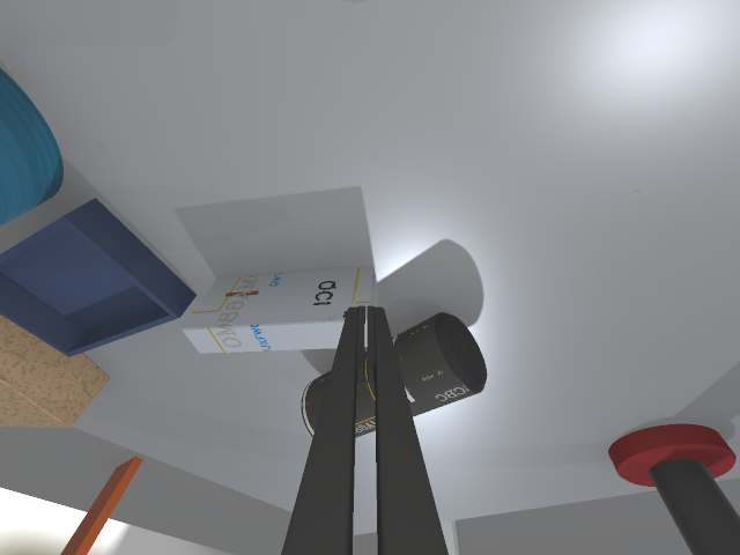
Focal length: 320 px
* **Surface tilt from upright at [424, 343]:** 15 deg
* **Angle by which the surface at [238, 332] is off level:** 2 deg
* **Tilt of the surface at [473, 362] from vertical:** 0 deg
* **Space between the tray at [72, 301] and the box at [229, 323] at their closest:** 23 millimetres
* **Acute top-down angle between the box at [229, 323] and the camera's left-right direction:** 9 deg
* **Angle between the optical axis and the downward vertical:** 39 deg
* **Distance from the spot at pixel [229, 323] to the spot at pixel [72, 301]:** 155 millimetres
